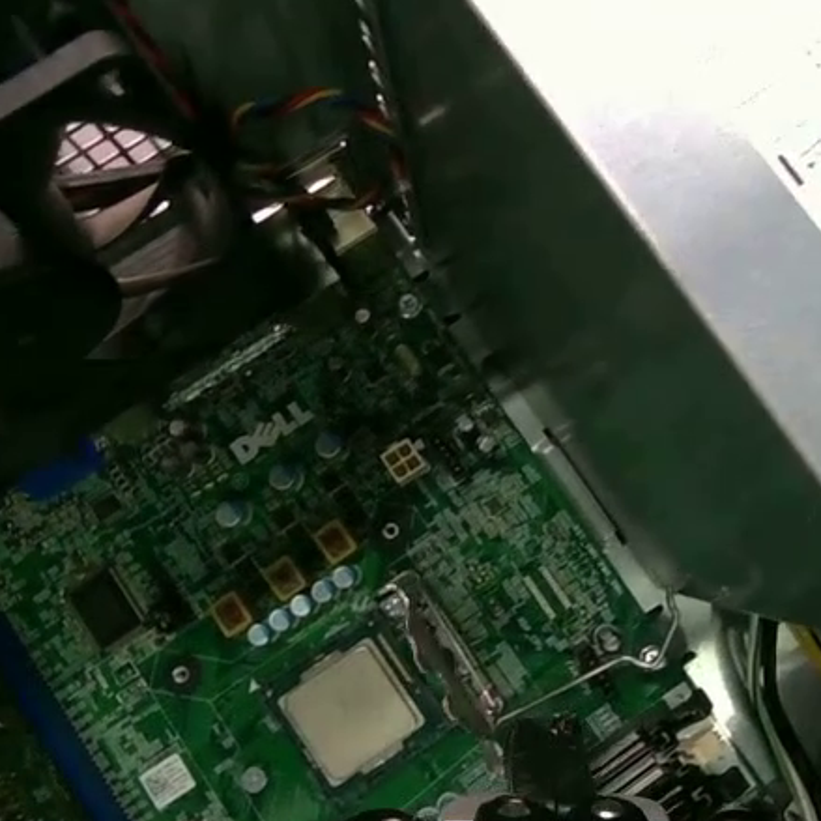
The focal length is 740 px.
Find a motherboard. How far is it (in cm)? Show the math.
Pixel: (270, 616)
Edges: (66, 777), (541, 462)
Size in pixels = sqrt((541 - 66)^2 + (777 - 462)^2) = 570 px
Real size ≈ 16.4 cm
Distance from the camera = focal length * real size / size in pixels = 740 * 16.4 / 570 = 21.3 cm
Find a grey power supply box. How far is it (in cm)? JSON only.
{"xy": [773, 244], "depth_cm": 9.1}
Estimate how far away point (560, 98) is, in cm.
9.3
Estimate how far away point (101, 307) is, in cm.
13.9
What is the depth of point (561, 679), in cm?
22.3
